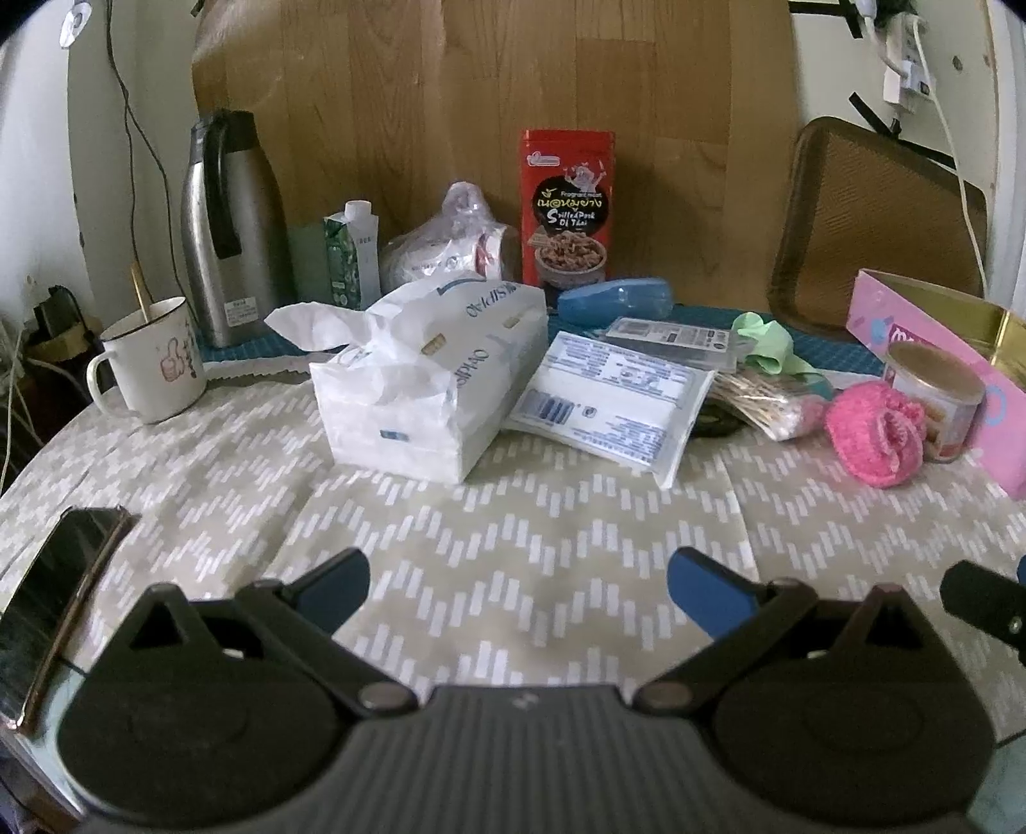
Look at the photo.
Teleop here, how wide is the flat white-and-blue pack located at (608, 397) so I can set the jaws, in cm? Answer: My estimate is 9.2 cm.
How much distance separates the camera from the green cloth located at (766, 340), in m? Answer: I'd say 0.315 m.
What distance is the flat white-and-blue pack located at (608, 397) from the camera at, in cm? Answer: 25.3 cm or so.
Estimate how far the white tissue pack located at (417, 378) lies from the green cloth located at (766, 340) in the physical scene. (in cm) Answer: About 25.3 cm, straight-line.
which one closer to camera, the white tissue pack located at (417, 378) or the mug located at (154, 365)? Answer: The white tissue pack is nearer.
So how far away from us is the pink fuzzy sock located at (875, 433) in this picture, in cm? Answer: Around 20.1 cm.
